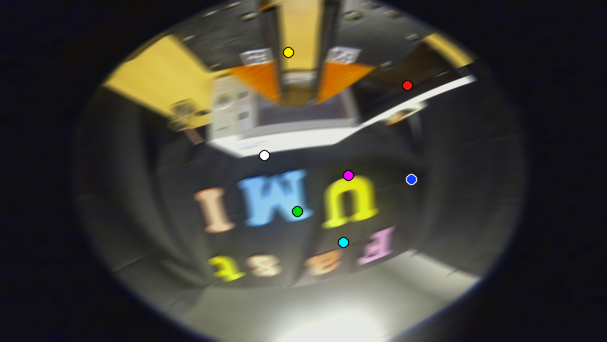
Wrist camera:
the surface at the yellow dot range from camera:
30.8 cm
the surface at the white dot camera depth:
79.0 cm
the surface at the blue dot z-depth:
87.8 cm
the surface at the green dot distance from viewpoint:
81.3 cm
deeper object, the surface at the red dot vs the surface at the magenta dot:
The surface at the magenta dot
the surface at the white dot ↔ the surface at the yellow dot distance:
58.0 cm
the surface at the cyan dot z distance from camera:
85.7 cm
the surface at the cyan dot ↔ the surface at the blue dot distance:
67.5 cm
